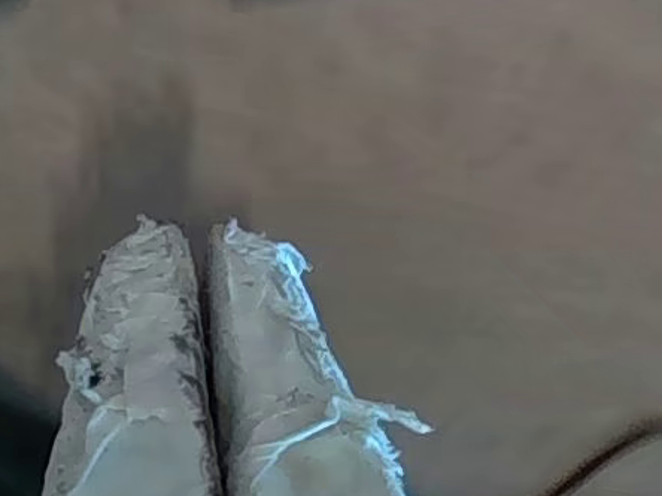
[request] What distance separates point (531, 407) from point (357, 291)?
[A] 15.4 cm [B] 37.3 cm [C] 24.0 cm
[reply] [A]
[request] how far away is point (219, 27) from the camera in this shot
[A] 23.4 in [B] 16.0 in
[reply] [A]
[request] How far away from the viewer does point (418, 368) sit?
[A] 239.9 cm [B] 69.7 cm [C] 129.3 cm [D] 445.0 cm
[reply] [B]
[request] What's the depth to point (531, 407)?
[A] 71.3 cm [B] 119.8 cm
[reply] [A]
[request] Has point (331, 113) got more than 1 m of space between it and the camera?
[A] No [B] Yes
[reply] [A]
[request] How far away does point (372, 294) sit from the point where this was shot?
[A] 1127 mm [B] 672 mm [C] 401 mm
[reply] [B]
